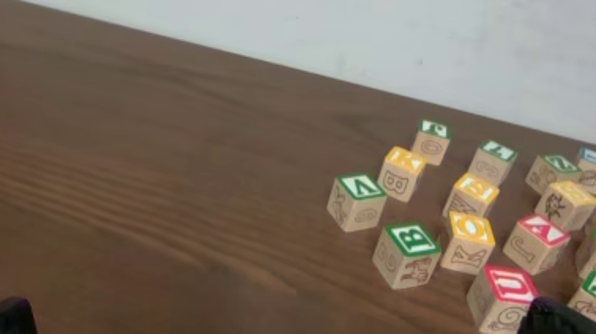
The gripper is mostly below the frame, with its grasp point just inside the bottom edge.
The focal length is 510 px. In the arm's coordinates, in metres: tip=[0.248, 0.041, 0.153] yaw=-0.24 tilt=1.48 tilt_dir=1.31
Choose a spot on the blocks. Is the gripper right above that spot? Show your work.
Blocks: pixel (540, 233)
Going straight down, the gripper lands: below the image
Offset right in the image ≈ 0.220 m
Offset up in the image ≈ 0.220 m
Image right, in the arm's axes = (cos(yaw), sin(yaw)) = (cos(-0.24), sin(-0.24)) = (0.971, -0.238)
Image up, in the arm's axes = (-sin(yaw), cos(yaw)) = (0.238, 0.971)
Move = offset right × image right + offset up × image up = 0.220 × (0.971, -0.238) + 0.220 × (0.238, 0.971) = (0.266, 0.161) m
Target = tip + move = (0.248, 0.041) + (0.266, 0.161) = (0.514, 0.202) m
Length of the move = √(0.266² + 0.161²) = 0.311 m
Lined up (within 0.02 m)? 0.311 ≥ 0.02, so no
